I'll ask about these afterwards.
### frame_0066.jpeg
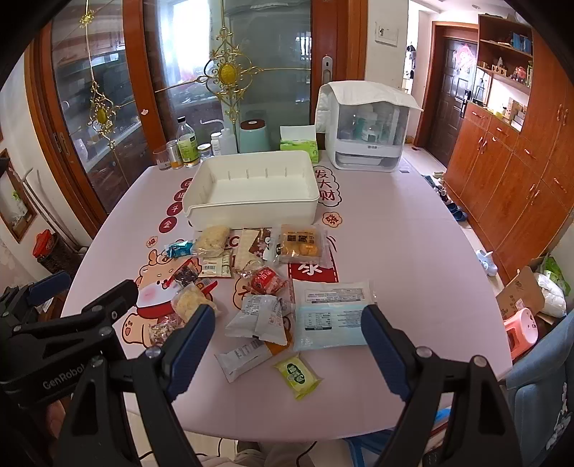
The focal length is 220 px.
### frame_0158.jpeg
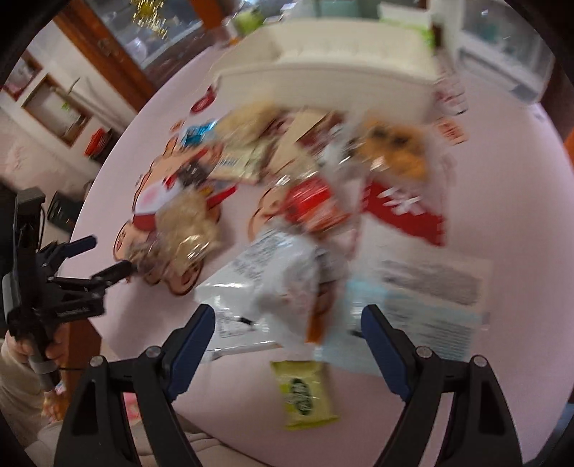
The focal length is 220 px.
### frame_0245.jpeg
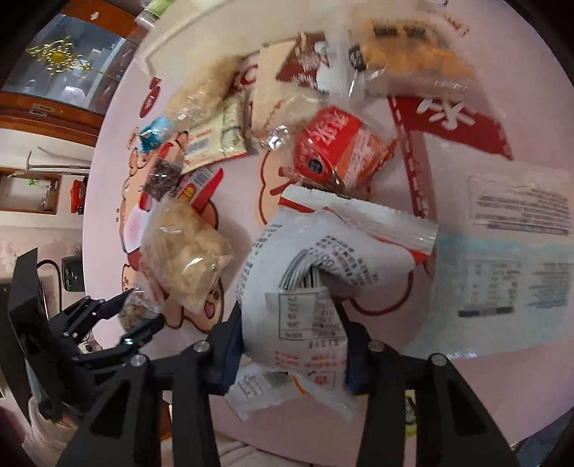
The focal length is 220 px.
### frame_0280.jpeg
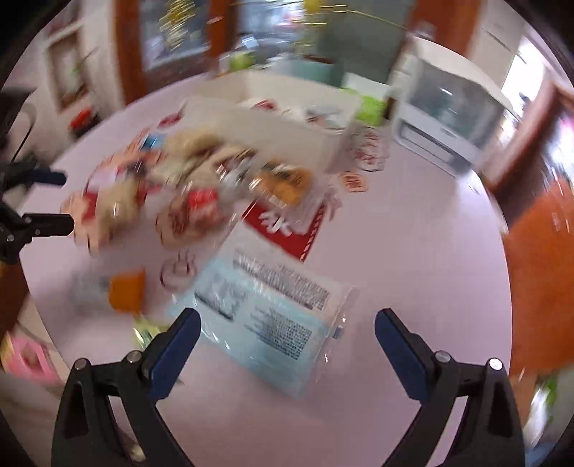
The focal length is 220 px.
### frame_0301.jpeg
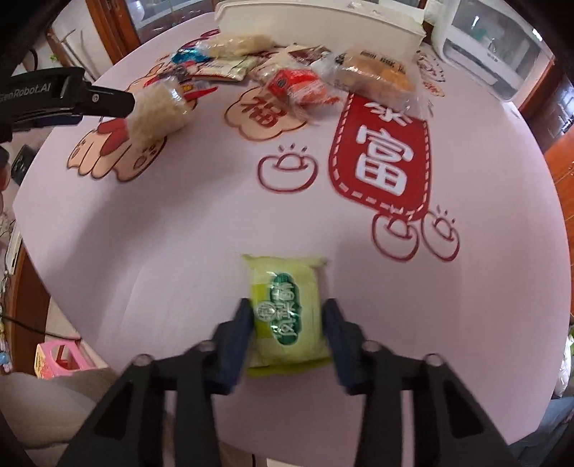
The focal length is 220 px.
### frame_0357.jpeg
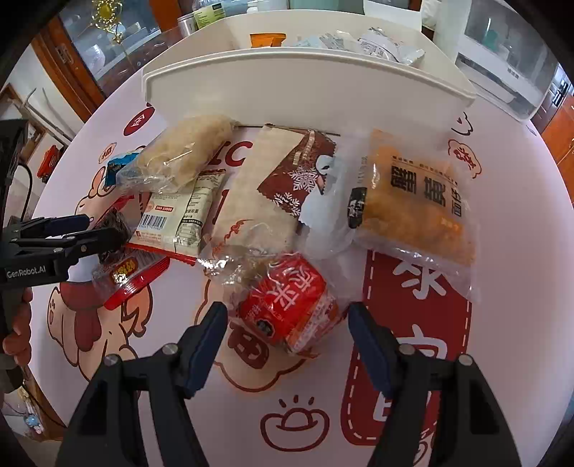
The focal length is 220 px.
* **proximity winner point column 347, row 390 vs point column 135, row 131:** point column 347, row 390
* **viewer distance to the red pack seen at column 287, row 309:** 0.100 m
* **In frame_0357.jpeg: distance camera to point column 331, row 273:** 0.140 m
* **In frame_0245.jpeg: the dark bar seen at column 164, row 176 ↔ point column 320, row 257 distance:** 0.178 m
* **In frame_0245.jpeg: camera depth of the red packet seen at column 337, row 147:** 0.103 m
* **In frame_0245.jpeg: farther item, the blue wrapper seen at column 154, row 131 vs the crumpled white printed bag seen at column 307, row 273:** the blue wrapper
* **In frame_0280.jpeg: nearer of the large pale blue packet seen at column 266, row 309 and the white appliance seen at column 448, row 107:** the large pale blue packet
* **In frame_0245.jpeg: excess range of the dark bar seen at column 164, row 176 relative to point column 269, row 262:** 0.088 m
